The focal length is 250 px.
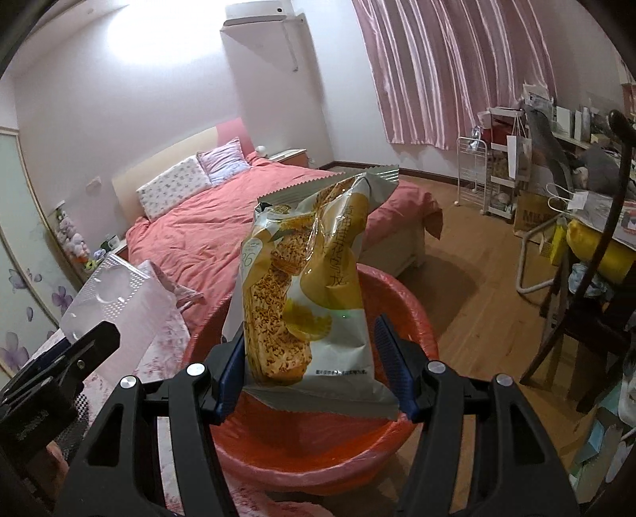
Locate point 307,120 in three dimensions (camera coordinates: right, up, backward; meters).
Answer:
(-0.124, 1.671, -2.625)

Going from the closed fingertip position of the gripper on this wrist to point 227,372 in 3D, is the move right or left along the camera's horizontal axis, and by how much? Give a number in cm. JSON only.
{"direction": "left", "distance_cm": 3.1}

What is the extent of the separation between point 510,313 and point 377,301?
0.994 m

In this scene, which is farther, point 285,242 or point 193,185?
point 193,185

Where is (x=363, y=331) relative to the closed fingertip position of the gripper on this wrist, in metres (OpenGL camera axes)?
(0.015, 0.011, 0.045)

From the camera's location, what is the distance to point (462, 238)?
1330mm

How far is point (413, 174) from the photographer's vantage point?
7.467ft

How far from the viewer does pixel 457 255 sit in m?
1.232

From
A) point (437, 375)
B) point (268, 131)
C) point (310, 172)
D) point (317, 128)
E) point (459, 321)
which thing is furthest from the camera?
point (317, 128)

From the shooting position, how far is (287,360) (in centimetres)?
8.2

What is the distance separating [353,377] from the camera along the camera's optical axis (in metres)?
0.074

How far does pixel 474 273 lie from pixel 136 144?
2.792m

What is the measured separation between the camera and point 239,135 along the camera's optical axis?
2142mm

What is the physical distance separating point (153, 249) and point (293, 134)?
208.2cm

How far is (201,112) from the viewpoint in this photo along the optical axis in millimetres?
1895

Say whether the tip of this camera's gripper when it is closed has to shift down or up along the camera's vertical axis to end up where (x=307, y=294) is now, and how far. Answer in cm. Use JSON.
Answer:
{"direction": "up", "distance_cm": 2.3}

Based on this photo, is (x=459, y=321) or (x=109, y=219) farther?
(x=109, y=219)

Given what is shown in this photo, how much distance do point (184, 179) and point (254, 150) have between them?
0.791m

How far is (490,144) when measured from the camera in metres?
1.181

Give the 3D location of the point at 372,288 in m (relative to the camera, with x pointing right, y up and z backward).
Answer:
(0.063, -0.033, -0.278)

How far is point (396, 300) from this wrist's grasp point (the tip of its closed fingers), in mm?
140

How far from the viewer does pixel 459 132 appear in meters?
1.542

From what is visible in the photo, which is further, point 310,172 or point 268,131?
point 268,131

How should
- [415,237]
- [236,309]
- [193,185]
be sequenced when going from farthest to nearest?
[193,185]
[415,237]
[236,309]

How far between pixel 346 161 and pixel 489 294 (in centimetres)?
245.7

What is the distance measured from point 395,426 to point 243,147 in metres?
2.538

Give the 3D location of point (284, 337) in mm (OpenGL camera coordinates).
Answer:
(-12, -29, -88)
